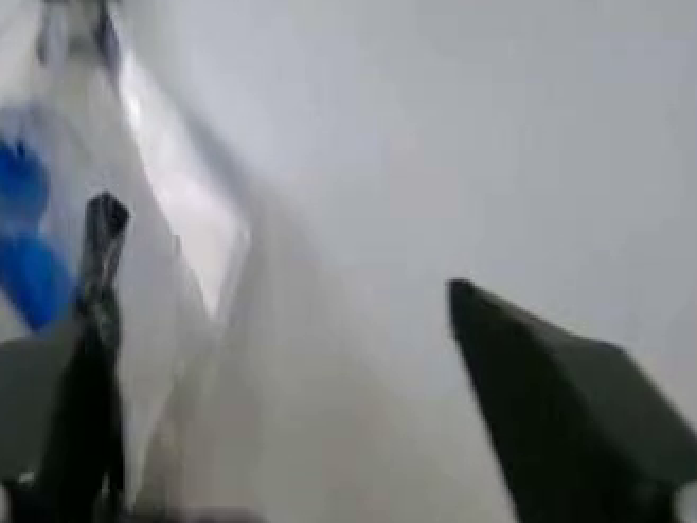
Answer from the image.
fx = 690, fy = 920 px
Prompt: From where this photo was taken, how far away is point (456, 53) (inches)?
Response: 18.7 inches

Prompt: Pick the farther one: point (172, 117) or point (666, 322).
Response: Point (666, 322)

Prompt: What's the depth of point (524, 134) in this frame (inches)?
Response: 19.1 inches

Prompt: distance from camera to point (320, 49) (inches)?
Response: 18.5 inches

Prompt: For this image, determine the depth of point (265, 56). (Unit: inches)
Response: 18.5 inches

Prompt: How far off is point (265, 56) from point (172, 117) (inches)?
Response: 2.9 inches

